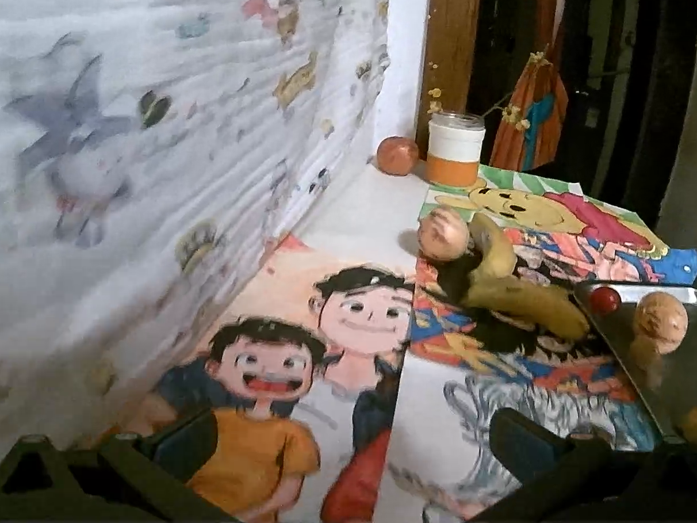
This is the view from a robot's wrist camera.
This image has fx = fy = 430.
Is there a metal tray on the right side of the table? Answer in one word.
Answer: Yes
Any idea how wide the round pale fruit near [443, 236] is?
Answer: 0.050 m
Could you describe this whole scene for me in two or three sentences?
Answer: A dark gripper reaches over a table covered with colorful cartoon pictures, next to a white sheet printed with small cartoon figures. Two yellowish bananas, some round produce and an orange-and-white jar are on the table, with a metal tray holding more items on the right. Behind the table is a dark area with an orange and blue cloth hanging in it.
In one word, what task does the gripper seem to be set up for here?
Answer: Sorting
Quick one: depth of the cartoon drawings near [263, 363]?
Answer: 0.267 m
